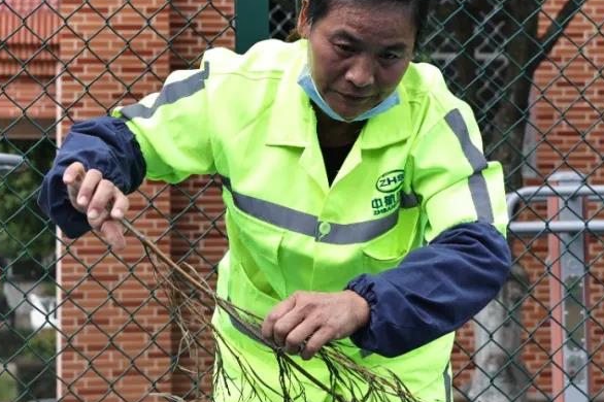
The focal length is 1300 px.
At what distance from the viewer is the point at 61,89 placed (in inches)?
430

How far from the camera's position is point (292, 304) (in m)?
1.95

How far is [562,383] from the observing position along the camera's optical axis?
5.91 meters

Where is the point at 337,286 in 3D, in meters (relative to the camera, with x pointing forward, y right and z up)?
(2.34, 0.06, -0.15)

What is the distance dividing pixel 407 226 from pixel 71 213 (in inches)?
24.9

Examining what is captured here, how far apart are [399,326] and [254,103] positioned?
0.55m

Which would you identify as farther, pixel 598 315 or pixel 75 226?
pixel 598 315

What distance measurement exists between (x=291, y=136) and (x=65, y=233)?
1.39 ft

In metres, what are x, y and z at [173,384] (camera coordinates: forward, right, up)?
(10.27, -0.99, -1.43)

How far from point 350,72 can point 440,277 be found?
0.38 meters

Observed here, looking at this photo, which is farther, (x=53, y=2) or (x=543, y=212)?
(x=53, y=2)

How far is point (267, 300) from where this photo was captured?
239cm

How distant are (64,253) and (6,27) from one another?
8148mm

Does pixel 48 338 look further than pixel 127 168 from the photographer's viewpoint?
Yes

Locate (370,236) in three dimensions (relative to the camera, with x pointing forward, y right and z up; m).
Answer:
(2.32, 0.12, -0.06)

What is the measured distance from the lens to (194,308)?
218 cm

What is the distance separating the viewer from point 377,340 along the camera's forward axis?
201cm

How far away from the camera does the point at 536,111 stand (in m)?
10.3

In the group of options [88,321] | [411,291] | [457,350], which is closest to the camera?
[411,291]

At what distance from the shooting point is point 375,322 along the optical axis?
6.55 ft

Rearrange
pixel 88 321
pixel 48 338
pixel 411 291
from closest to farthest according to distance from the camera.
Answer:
1. pixel 411 291
2. pixel 88 321
3. pixel 48 338

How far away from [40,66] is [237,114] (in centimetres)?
1064

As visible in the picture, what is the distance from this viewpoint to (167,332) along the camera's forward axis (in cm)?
930
